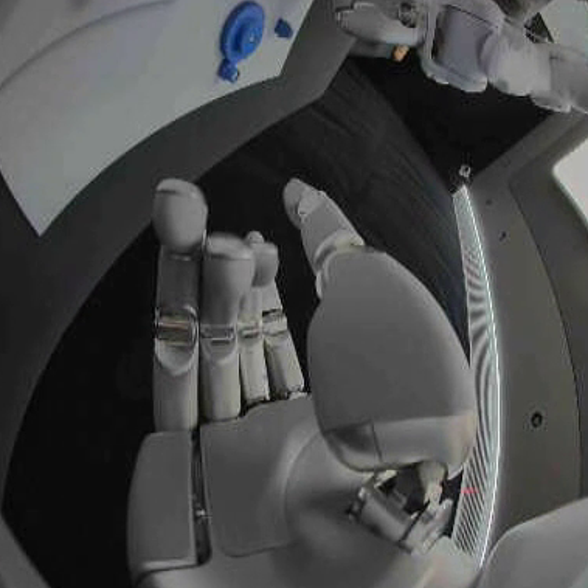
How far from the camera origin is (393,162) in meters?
1.47

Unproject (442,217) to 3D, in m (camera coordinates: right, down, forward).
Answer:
(1.452, -0.579, 1.663)

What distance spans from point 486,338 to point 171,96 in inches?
72.94

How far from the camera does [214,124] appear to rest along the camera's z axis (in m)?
0.27

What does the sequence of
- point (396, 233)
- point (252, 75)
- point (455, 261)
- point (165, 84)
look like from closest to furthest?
point (165, 84) < point (252, 75) < point (396, 233) < point (455, 261)

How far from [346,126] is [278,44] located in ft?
4.39

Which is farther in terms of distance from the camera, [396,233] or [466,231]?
[466,231]

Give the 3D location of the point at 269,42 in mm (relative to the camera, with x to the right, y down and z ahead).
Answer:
(-39, -274, 203)

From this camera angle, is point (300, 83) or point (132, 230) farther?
point (300, 83)

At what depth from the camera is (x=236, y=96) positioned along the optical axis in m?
0.26

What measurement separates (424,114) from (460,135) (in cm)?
51.1

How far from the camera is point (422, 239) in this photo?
1.30 metres

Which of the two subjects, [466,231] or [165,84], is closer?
[165,84]

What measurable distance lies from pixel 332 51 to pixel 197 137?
1.435ft

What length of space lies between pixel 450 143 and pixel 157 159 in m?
3.06

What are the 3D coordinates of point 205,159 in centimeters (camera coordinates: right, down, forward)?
(-15.3, -18.1, 30.8)

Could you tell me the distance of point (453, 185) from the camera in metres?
2.19

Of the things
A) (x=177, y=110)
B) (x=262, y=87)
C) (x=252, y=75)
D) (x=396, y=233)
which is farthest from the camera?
(x=396, y=233)

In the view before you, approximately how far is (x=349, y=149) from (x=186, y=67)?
1.30 meters

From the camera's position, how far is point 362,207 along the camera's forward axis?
1072mm

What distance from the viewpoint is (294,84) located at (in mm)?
390

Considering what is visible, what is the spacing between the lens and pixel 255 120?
1.209ft

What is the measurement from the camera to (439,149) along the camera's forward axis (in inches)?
79.92
